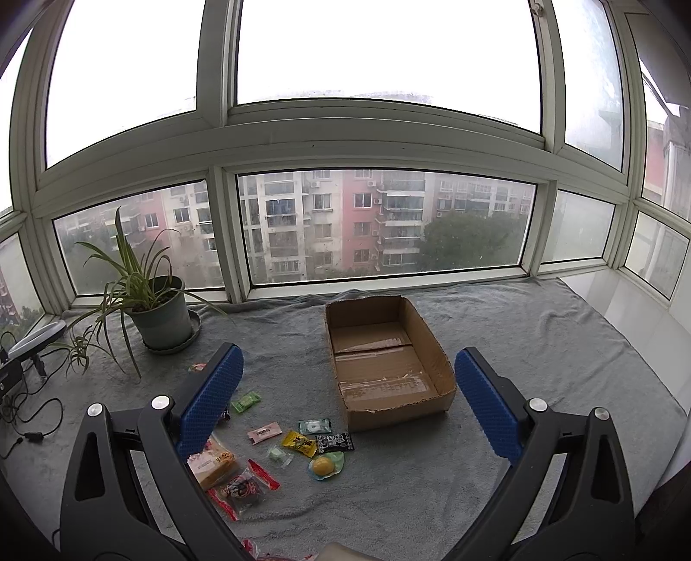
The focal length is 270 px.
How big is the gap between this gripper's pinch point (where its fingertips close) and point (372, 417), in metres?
0.24

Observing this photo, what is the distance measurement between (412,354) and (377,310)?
12.3 cm

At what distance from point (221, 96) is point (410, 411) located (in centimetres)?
63.4

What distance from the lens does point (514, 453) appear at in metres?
0.06

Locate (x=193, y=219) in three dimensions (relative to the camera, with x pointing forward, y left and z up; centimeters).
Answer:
(54.7, 36.3, 12.7)

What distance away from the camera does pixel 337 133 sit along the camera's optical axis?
1.501 feet

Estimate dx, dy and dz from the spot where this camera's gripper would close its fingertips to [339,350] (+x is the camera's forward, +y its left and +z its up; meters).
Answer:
(0.357, 0.015, -0.109)

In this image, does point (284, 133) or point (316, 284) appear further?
point (316, 284)

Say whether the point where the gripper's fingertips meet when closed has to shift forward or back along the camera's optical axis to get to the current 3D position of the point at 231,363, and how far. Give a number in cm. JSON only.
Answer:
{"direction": "back", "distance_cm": 3.0}

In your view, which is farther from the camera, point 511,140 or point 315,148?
point 511,140

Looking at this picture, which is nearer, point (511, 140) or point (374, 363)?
point (374, 363)

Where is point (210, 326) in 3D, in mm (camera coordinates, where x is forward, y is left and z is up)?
(541, 308, -121)

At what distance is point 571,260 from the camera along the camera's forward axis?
82.2cm

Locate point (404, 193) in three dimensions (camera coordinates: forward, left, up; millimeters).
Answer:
(609, -139, 192)

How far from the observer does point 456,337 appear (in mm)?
517

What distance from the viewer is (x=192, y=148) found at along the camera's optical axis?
0.42 metres

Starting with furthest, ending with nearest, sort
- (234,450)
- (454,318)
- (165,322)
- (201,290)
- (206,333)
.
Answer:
(201,290)
(454,318)
(206,333)
(165,322)
(234,450)

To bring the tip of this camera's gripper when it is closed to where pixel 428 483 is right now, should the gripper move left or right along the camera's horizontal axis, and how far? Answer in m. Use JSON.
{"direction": "right", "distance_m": 0.104}

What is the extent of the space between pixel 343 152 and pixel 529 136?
55.9 cm

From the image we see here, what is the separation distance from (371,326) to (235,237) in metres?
0.35

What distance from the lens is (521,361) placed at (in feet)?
1.43

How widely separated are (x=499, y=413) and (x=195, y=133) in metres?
0.58

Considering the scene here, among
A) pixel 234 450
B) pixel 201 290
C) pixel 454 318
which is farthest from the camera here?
pixel 201 290

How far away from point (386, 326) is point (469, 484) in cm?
36.0

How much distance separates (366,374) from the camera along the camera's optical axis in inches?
17.09

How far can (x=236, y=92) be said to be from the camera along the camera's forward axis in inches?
17.36

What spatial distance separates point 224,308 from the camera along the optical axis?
23.21 inches
